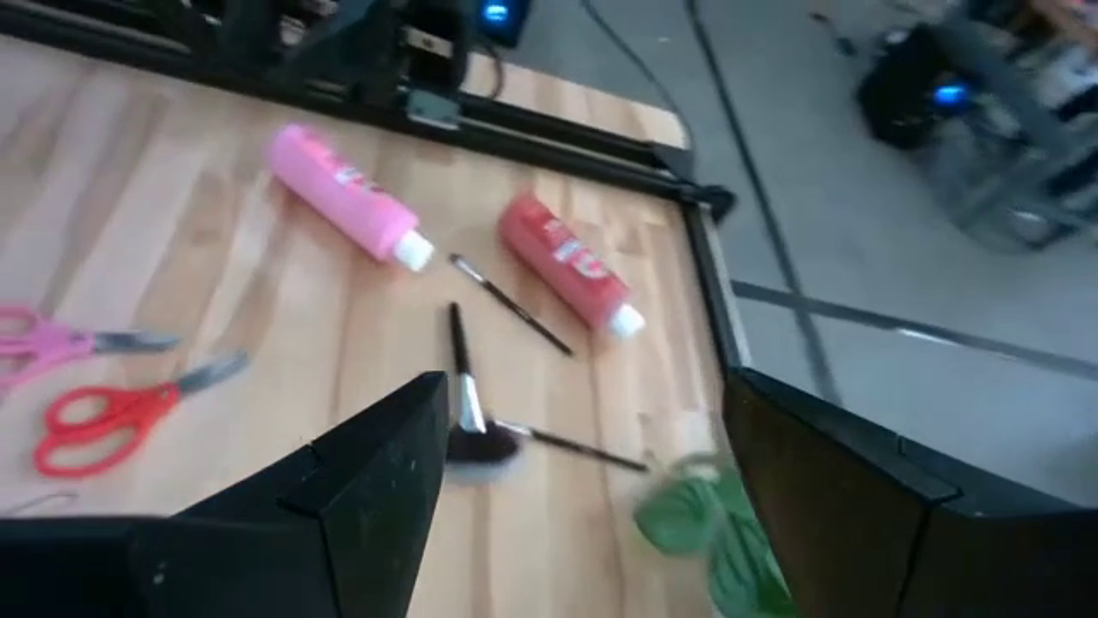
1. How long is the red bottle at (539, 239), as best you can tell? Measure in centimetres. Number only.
16.4
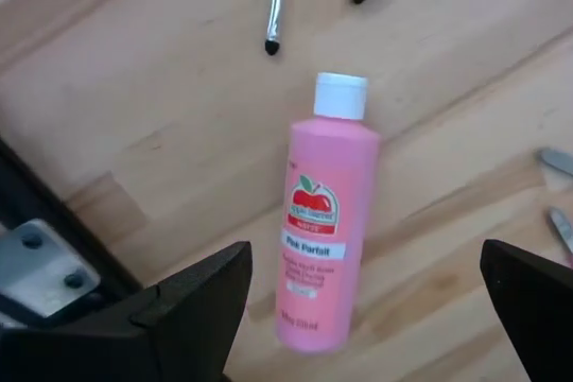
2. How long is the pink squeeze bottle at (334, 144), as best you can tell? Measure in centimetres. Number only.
16.1
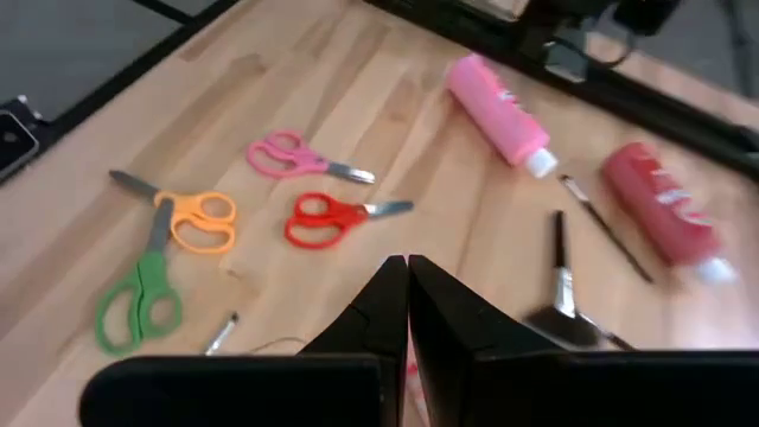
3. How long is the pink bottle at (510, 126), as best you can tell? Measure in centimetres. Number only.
16.5
